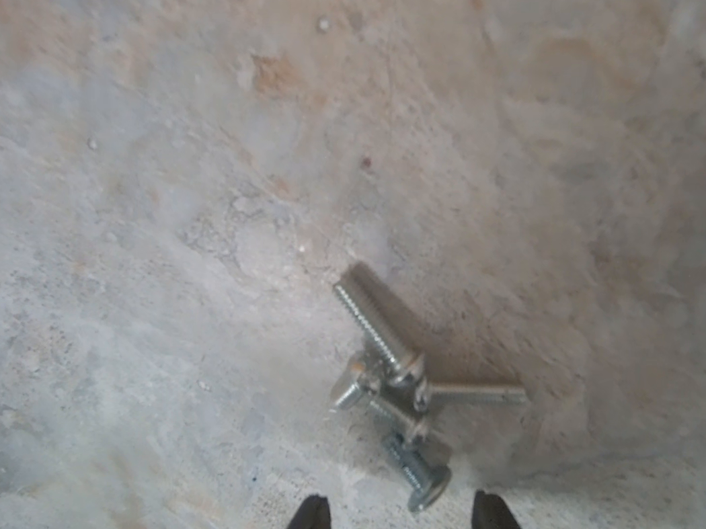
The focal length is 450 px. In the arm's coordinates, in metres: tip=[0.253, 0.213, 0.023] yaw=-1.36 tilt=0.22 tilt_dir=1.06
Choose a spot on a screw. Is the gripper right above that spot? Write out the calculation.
Screw: at (404, 360)
Where the gripper would land: (412, 474)
Error right in the picture ≈ -0.002 m
Error up in the picture ≈ 0.031 m
Picture right, in the arm's axes = (cos(yaw), sin(yaw)) = (cos(-1.36), sin(-1.36)) = (0.209, -0.978)
Picture up, in the arm's axes = (-sin(yaw), cos(yaw)) = (0.978, 0.209)
Move = error right × picture right + error up × picture up = -0.002 × (0.209, -0.978) + 0.031 × (0.978, 0.209) = (0.030, 0.008) m
Goal = tip + move = (0.253, 0.213) + (0.030, 0.008) = (0.283, 0.221) m
Length of the move = √(0.030² + 0.008²) = 0.031 m
Lined up (within 0.02 m)? 0.031 ≥ 0.02, so no
